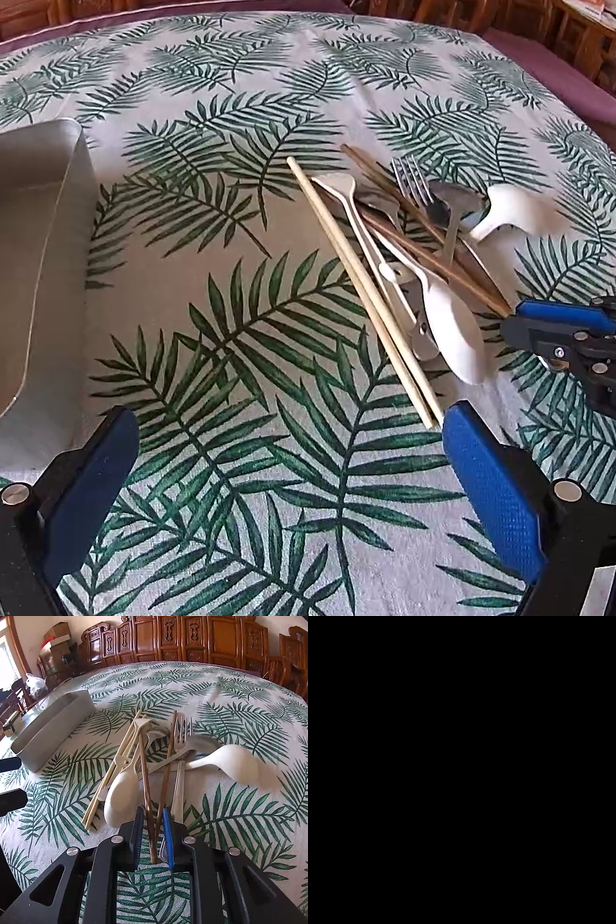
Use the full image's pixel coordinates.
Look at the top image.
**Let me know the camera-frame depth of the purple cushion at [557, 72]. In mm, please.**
About 864 mm

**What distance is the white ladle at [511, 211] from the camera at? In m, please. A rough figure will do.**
About 0.25 m

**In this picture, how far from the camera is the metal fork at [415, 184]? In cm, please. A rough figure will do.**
About 29 cm

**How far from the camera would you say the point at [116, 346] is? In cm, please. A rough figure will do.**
About 19 cm

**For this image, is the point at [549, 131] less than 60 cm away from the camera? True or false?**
True

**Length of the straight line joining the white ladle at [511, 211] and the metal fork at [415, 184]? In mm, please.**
About 74 mm

